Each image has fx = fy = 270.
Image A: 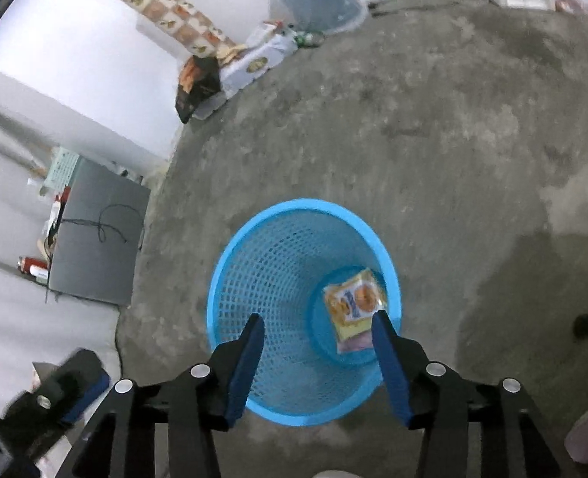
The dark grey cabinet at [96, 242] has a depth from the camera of 892 millimetres.
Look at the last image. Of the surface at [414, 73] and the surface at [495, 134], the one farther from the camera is the surface at [414, 73].
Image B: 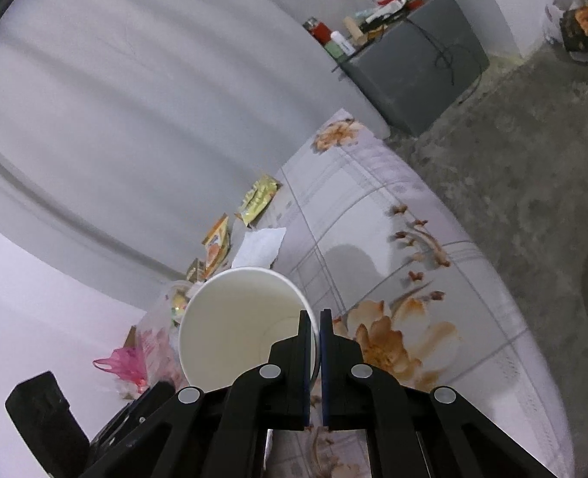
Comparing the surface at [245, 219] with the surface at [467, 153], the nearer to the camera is the surface at [245, 219].
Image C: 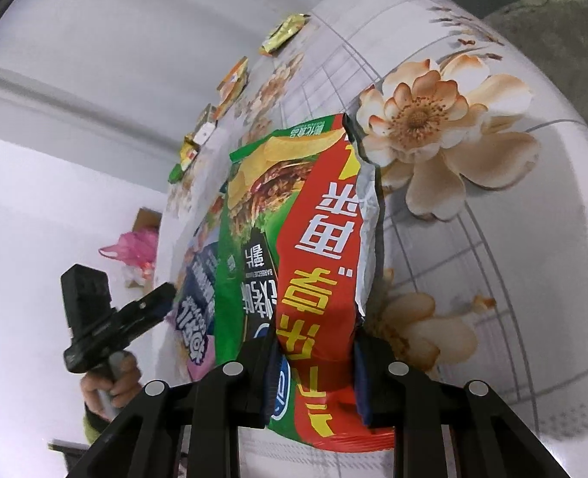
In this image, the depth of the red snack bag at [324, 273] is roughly 97 millimetres.
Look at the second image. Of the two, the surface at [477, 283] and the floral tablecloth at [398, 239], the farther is the floral tablecloth at [398, 239].
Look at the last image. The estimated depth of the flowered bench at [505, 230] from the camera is 73 millimetres.
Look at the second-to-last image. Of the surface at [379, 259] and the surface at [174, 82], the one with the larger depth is the surface at [174, 82].
